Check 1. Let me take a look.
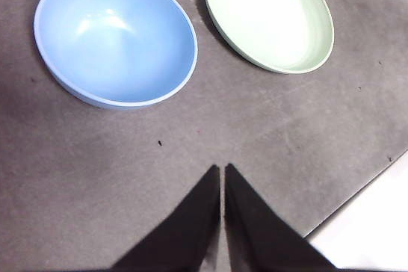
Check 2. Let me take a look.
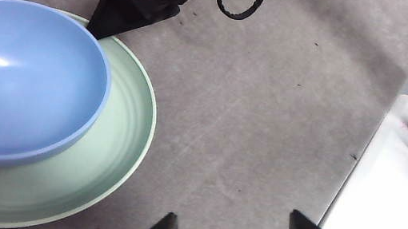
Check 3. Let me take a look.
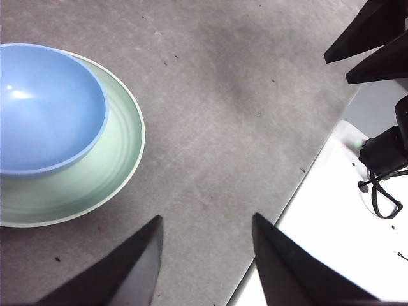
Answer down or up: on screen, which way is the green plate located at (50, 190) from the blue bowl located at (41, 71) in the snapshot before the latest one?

down

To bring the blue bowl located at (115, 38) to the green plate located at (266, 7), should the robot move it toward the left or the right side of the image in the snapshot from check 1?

right

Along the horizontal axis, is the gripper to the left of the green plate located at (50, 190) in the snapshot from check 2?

no

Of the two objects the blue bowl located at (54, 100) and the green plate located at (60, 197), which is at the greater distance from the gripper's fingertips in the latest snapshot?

blue bowl

